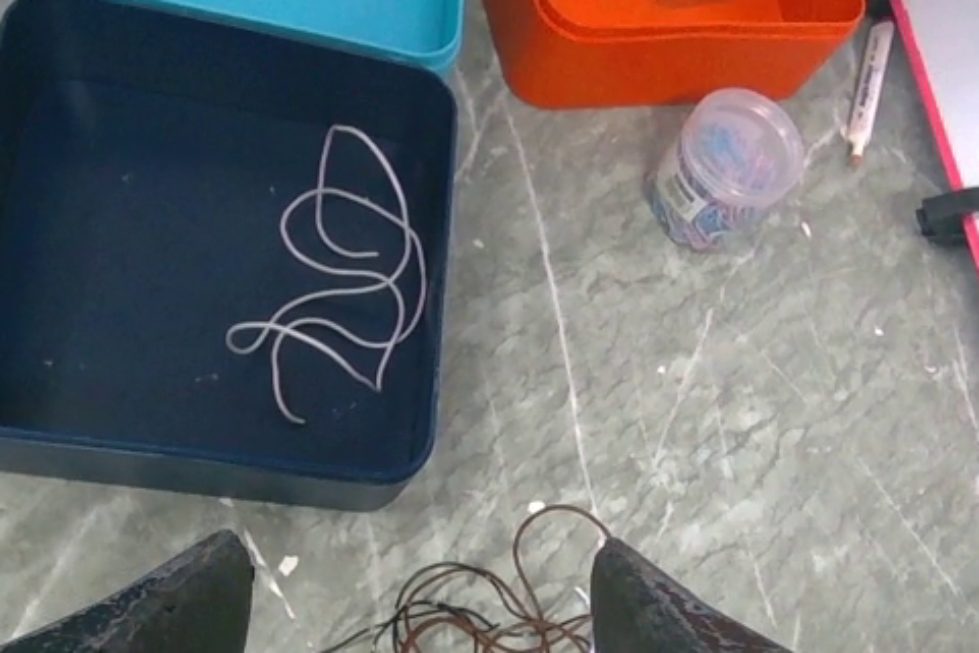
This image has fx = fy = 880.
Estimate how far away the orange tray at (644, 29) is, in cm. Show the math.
Physical size: about 18.2 cm
Opposite edges: (493, 30), (851, 30)
Size in pixels = 851 - 493 = 358 px
Depth = focal length * physical size / size in pixels = 880 * 18.2 / 358 = 44.7 cm
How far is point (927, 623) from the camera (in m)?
0.429
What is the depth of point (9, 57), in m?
0.342
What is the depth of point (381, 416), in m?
0.387
